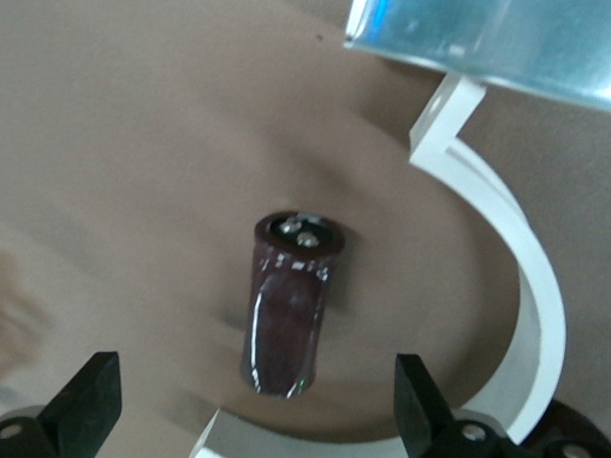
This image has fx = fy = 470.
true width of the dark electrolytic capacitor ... 1.0 inches
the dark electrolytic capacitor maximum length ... 2.6 inches
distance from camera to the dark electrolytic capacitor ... 5.9 inches
